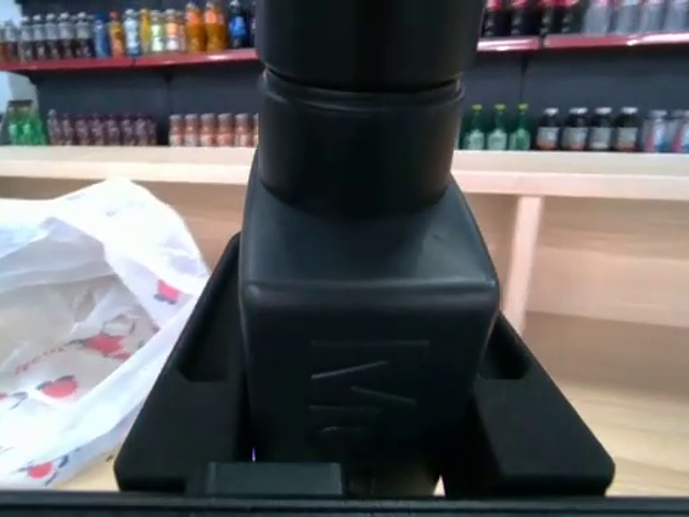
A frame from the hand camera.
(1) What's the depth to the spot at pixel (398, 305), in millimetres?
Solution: As far as I can tell, the spot at pixel (398, 305) is 62 mm from the camera.
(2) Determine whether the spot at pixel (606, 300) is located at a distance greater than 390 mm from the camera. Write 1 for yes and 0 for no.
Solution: 1
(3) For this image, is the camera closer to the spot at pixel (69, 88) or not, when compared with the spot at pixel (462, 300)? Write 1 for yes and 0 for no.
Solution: 0
